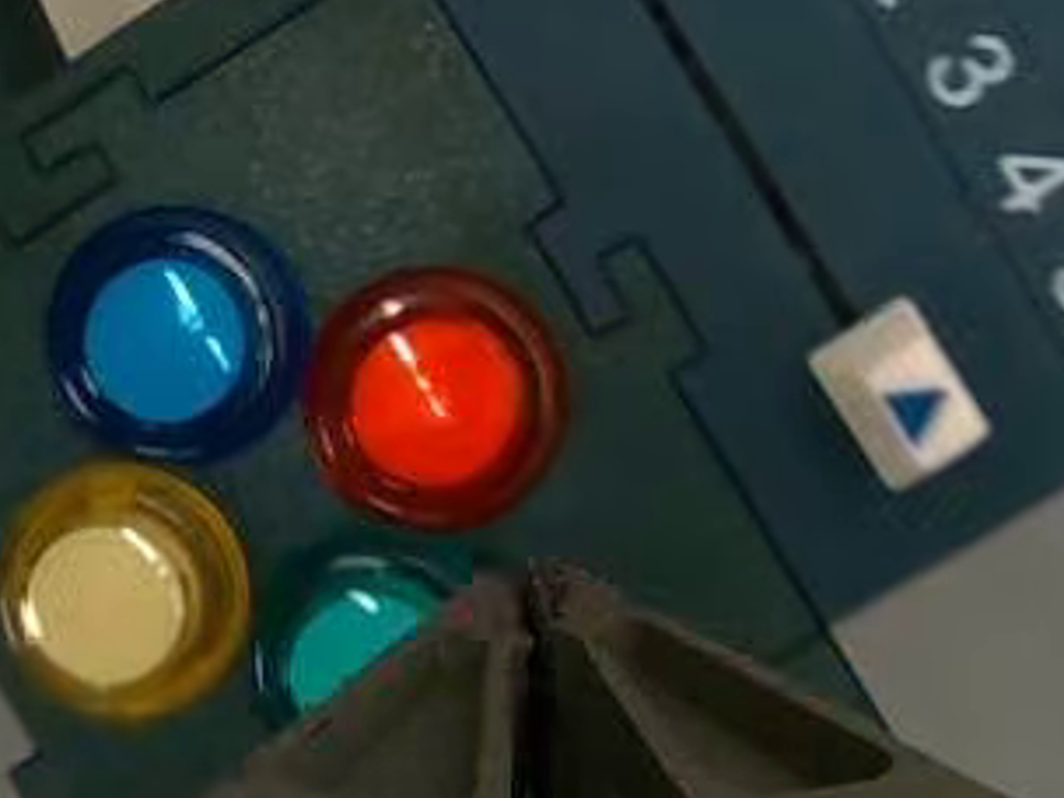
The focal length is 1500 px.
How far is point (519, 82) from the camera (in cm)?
18.1
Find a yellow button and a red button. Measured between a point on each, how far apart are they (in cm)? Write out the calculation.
Yellow button: pixel (127, 589), depth ≈ 18.1 cm
Red button: pixel (432, 400), depth ≈ 17.7 cm
Offset across the image ≈ 4.4 cm
Depth offset = 18.1 − 17.7 = 0.4 cm
Total distance = √(offset across the image² + depth offset²) = √(4.4² + 0.4²) = 4.4 cm
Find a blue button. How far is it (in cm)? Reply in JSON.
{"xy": [173, 327], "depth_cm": 17.8}
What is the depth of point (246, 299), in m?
0.181
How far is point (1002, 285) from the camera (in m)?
0.179
